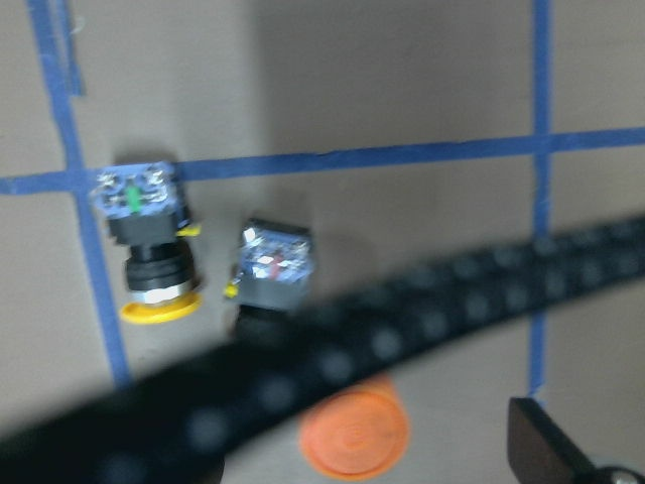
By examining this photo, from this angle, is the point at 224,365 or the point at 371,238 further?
the point at 371,238

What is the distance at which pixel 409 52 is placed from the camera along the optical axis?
234 mm

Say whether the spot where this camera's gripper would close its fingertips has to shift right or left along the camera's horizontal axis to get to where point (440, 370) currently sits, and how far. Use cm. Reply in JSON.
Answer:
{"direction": "right", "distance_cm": 5.6}

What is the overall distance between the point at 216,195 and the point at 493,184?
0.486 feet

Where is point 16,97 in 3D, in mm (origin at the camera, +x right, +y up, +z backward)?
(-147, 70, -222)

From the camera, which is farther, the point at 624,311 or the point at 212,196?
the point at 624,311

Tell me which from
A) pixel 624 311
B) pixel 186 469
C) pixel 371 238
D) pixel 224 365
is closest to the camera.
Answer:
pixel 186 469

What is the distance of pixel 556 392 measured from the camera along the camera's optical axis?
0.952 feet

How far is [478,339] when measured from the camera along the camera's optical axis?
0.275m

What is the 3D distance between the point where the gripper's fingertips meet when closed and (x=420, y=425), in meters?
0.144

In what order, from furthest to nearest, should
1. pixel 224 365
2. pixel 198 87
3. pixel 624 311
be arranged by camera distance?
pixel 624 311
pixel 198 87
pixel 224 365

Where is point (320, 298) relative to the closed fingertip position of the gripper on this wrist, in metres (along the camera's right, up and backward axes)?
(-0.015, 0.027, -0.100)

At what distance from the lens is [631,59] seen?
0.246 metres

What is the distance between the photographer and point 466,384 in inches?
11.11

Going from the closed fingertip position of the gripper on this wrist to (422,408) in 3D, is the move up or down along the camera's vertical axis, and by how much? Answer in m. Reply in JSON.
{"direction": "down", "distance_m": 0.042}

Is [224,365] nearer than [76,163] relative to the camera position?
Yes

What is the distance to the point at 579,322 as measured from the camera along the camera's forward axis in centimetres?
28.0

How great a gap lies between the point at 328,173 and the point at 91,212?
0.122 meters

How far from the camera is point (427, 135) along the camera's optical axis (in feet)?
0.801

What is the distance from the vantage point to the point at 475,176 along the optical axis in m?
0.252

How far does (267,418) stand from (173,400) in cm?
4.0

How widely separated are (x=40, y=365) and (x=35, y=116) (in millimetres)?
131

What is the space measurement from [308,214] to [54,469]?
159mm

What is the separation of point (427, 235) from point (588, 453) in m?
0.187

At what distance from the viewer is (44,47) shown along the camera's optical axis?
0.218m

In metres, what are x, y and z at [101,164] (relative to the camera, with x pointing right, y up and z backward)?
(-0.111, 0.039, -0.232)

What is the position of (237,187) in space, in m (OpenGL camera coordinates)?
(-0.045, 0.029, -0.241)
